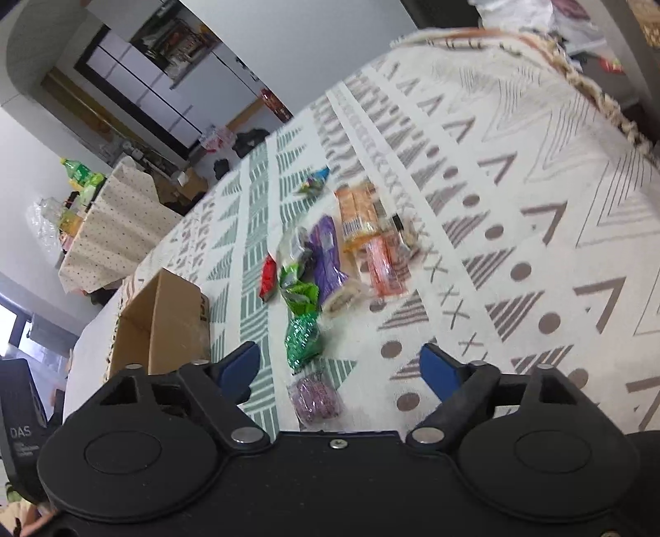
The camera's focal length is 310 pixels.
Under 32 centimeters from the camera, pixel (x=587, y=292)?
Yes.
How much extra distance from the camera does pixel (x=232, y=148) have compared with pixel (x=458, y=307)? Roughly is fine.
193 centimeters.
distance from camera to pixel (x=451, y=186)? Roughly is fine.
29 centimeters.
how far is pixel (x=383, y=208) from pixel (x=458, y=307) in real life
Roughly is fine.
15 centimeters.
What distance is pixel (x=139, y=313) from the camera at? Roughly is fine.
44 centimeters.
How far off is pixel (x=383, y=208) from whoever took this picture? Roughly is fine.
34 centimeters.
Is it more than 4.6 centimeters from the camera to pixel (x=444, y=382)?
Yes.
